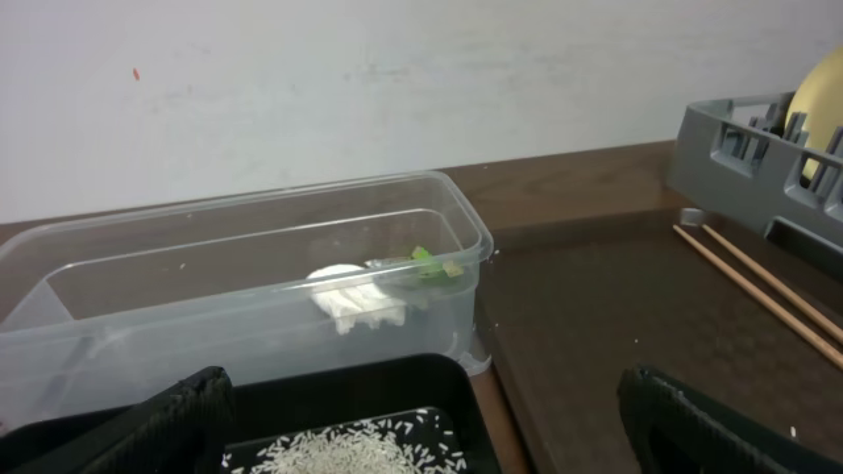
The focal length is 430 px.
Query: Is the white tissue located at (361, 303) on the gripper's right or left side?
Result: left
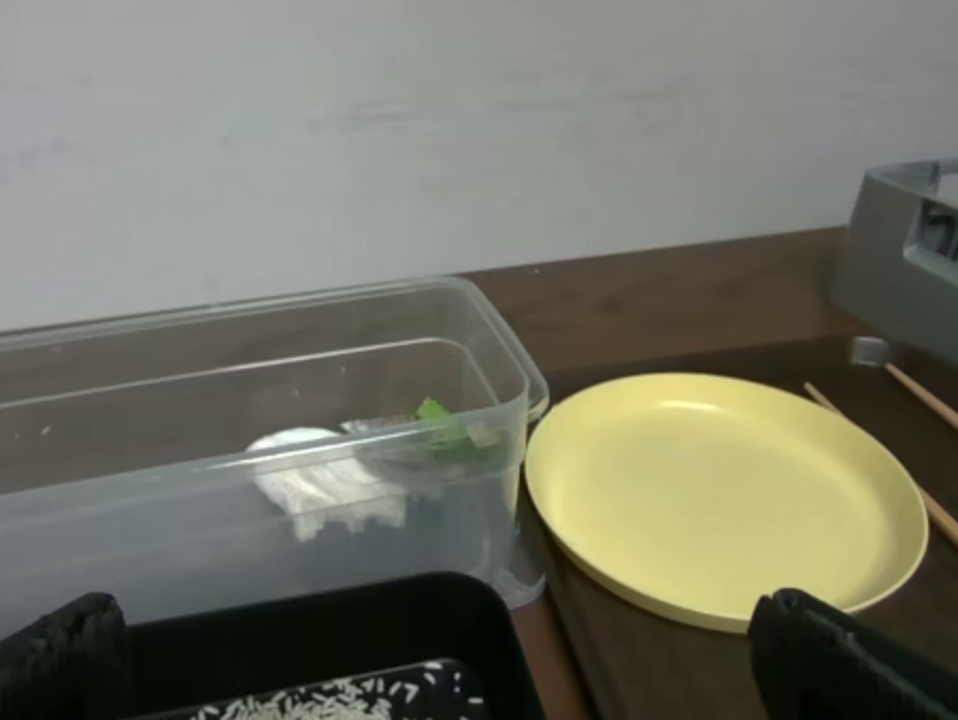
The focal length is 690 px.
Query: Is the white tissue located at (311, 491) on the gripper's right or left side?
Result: left
